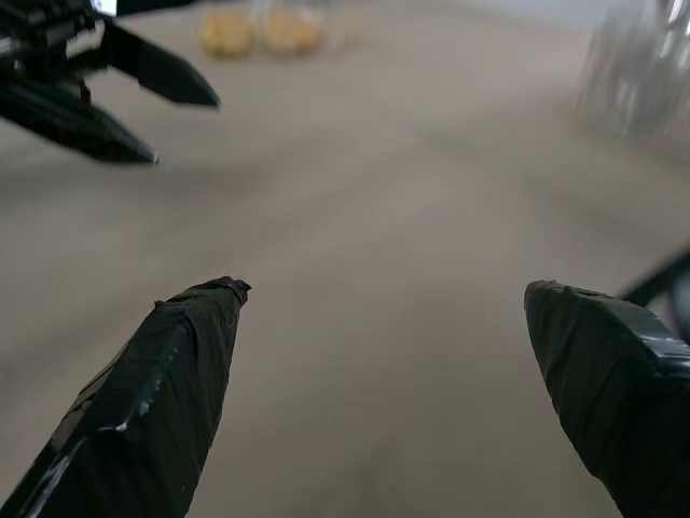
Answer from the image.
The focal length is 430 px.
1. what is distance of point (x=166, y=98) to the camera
around 25.6 cm
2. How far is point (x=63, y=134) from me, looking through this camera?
around 18.8 cm
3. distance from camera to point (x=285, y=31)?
around 44.8 cm
